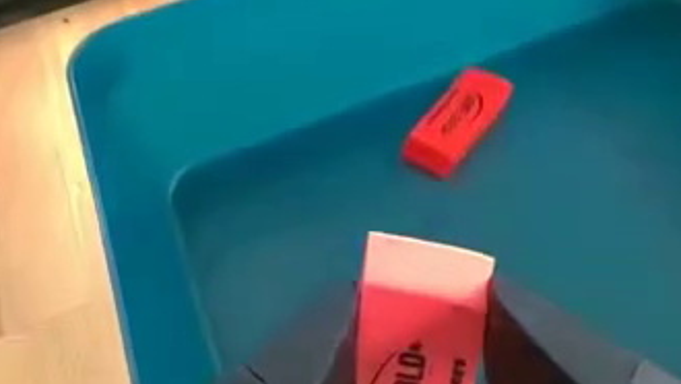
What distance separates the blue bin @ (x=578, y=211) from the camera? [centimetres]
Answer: Approx. 22.4 centimetres.
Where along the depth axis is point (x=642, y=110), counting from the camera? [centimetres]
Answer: Approx. 24.6 centimetres.
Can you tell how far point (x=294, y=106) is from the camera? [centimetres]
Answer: Approx. 25.7 centimetres.
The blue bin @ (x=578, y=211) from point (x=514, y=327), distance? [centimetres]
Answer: Approx. 14.9 centimetres.
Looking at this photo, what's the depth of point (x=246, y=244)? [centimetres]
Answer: Approx. 23.3 centimetres.
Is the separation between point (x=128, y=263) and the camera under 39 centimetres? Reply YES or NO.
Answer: YES.
